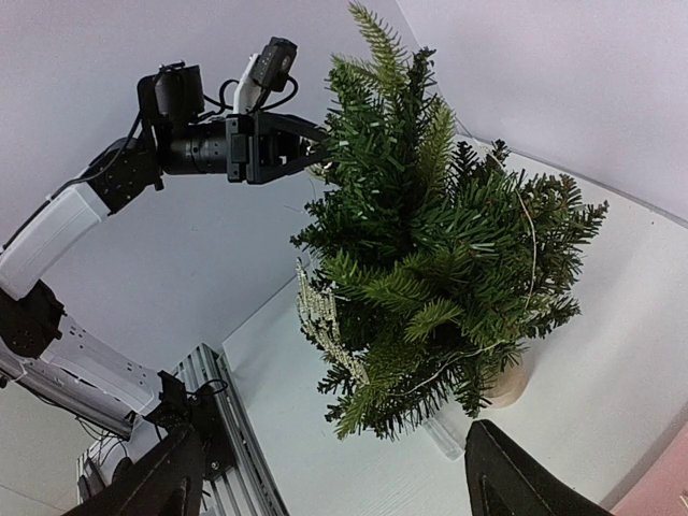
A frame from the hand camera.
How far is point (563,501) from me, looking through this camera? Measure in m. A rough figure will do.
Around 0.05 meters.
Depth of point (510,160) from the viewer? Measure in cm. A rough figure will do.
It's about 65 centimeters away.
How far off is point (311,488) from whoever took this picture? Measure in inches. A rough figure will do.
Maybe 18 inches.
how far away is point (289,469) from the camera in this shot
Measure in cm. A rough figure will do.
It's 50 centimeters away.
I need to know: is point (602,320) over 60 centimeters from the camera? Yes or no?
no
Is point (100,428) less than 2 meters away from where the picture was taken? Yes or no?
yes
